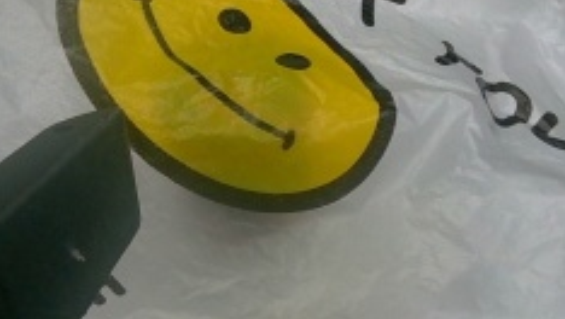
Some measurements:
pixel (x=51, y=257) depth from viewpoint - 7.8 cm
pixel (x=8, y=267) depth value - 6.9 cm
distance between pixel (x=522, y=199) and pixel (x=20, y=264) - 24.3 cm
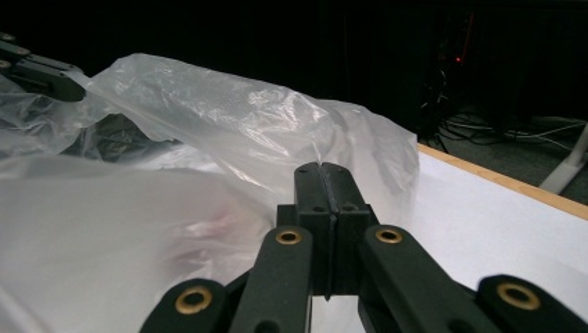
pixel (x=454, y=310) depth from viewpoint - 5.0 cm
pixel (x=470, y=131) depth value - 170.2 cm
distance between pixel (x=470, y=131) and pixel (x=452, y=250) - 168.9 cm
